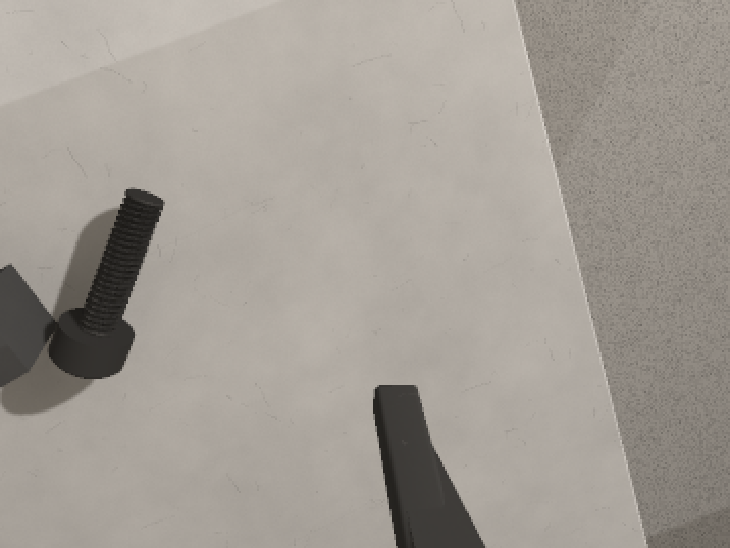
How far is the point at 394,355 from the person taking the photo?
27.1 cm

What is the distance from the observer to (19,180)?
0.197m

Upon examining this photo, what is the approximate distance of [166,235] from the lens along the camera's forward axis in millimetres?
221

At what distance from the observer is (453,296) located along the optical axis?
26.7 centimetres

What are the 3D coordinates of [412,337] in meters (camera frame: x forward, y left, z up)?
(0.270, -0.021, -0.027)

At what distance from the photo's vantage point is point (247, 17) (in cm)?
19.7

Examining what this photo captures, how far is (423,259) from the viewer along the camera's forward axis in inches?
10.09

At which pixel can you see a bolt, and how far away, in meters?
[98,324], 0.207 meters

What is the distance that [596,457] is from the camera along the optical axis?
1.068 ft

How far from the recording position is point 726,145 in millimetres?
1434
